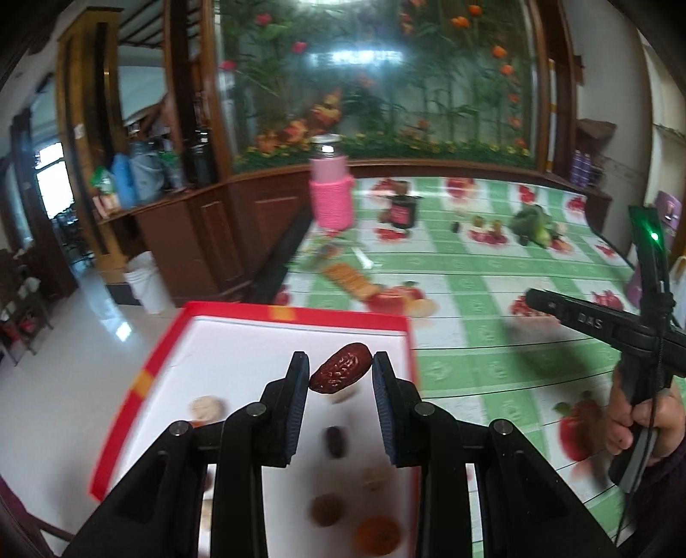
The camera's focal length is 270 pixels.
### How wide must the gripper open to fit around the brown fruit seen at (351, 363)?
0.016 m

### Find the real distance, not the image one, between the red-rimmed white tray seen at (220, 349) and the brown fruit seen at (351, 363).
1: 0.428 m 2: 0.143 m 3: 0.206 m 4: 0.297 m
3

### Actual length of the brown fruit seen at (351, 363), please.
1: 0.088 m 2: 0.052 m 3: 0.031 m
3

